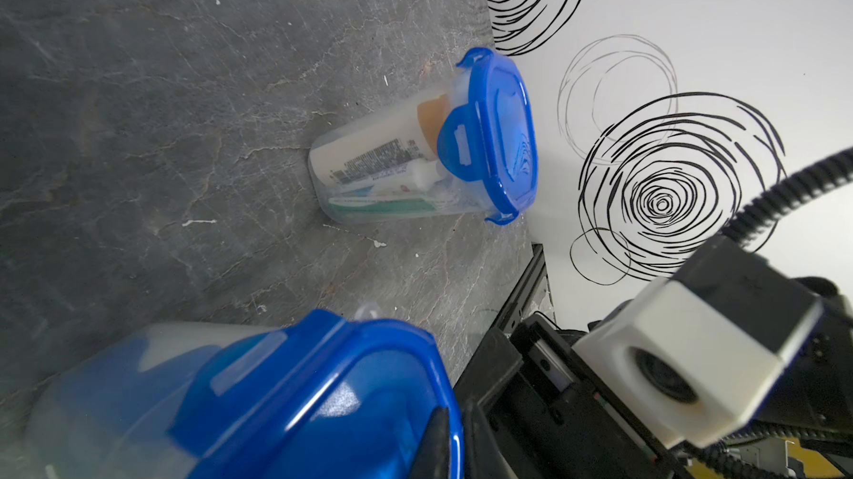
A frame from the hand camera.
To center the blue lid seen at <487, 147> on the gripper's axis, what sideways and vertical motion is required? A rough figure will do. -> Before approaching the blue lid seen at <487, 147>, the arm must first move 0.02 m to the right and 0.05 m up.
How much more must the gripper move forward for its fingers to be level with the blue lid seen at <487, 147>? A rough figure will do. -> For the fingertips to be even with the blue lid seen at <487, 147>, the arm must advance 0.09 m.
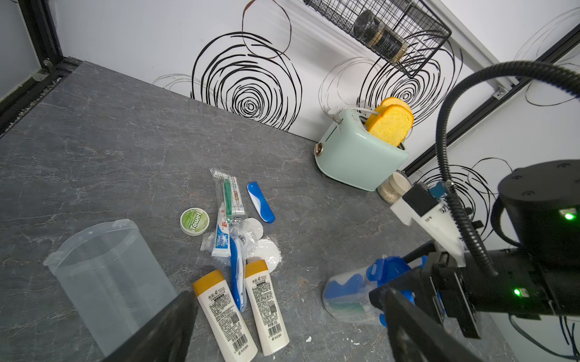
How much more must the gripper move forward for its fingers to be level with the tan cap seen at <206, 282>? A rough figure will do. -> For the fingertips to be even with the tan cap seen at <206, 282>, the arm must advance 0.14 m.
